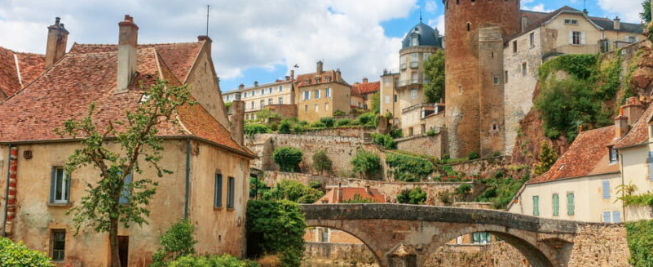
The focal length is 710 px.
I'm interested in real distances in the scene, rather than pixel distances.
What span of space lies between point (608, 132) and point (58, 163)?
2572 centimetres

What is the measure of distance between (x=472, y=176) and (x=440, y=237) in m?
29.0

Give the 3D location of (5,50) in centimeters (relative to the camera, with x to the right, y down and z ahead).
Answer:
(-1235, -320, 2774)

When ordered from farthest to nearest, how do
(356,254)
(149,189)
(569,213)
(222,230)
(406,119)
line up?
(406,119) > (356,254) > (569,213) > (222,230) > (149,189)

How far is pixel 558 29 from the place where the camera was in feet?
185

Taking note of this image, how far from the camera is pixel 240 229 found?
2454 centimetres

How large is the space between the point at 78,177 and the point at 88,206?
353 centimetres

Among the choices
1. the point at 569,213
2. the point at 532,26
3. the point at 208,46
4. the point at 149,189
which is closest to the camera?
the point at 149,189

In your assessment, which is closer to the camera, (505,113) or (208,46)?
(208,46)

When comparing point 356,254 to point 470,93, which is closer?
point 356,254

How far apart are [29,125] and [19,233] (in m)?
3.26

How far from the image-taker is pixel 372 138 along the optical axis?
70.6 meters

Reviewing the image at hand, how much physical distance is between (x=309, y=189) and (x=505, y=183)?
16331 millimetres

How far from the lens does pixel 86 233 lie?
20.5m

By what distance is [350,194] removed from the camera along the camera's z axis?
5417 centimetres

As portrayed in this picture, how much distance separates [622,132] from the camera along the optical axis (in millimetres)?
32212

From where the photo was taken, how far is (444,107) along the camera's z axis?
7058cm

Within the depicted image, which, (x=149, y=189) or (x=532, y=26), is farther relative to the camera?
(x=532, y=26)

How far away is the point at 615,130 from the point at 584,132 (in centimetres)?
453

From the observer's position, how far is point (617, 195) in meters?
30.7

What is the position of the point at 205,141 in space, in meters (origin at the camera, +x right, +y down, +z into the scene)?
(-3.47, 0.24, 20.55)

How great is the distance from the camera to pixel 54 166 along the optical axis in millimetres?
21046

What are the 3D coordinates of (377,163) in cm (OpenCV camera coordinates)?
(473, 282, 6618)
